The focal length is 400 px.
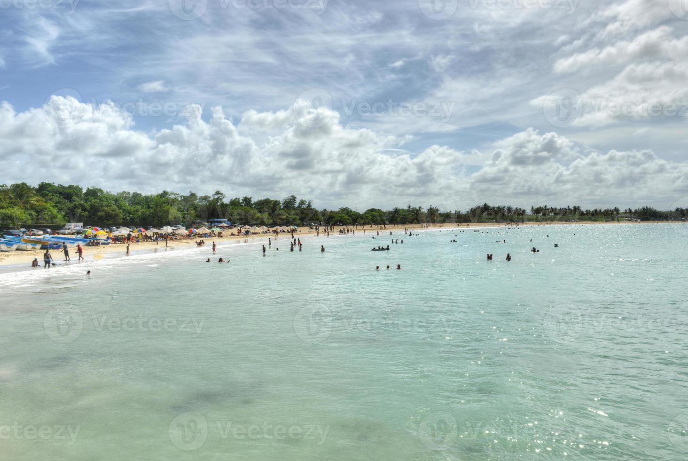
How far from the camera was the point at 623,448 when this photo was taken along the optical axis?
866cm

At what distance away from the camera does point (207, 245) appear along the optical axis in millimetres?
75125

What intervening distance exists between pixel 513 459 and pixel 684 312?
20.0 metres

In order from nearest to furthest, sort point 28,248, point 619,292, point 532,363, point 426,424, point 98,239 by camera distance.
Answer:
point 426,424
point 532,363
point 619,292
point 28,248
point 98,239

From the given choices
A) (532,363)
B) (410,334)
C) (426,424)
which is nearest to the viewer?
(426,424)

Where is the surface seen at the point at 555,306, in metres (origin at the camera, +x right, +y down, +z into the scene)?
(12.20, 4.39, 23.22)

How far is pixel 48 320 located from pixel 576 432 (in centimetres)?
2167

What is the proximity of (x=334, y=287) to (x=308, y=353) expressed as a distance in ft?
51.8

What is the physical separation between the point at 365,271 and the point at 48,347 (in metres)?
28.1

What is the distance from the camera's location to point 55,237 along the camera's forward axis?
59.0m

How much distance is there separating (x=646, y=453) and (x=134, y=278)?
113 feet

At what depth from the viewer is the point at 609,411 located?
10227mm

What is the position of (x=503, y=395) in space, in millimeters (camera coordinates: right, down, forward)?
(4447, 4605, 11234)

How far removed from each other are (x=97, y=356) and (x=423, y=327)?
1319 cm

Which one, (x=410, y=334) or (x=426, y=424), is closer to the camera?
(x=426, y=424)

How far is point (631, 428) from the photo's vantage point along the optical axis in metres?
9.45

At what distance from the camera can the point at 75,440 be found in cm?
885

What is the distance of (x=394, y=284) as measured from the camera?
31.7m

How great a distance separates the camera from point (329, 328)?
1858 centimetres

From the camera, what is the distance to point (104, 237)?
6644cm

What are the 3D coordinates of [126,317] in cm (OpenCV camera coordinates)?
(-1095, 438, 2020)

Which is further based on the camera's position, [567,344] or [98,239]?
[98,239]

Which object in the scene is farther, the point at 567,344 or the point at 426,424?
the point at 567,344
